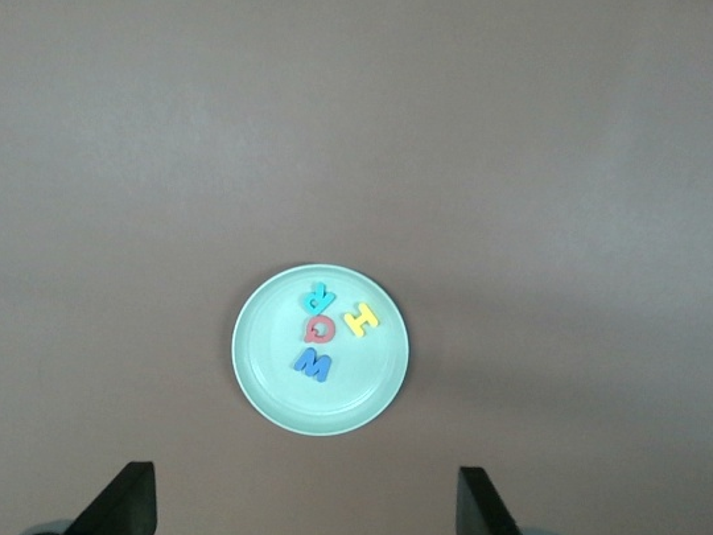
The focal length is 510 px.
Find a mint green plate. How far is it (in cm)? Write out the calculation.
Location: (363, 379)
Endpoints: (233, 350), (408, 350)
Size in the image = 408 − 233 = 175 px
Actual size ≈ 19.9 cm
Distance from the camera = focal length × actual size / size in the image = 510 × 19.9 / 175 = 58.0 cm
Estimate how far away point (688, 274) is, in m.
0.595
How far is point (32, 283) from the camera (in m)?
0.586
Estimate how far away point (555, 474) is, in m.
0.632
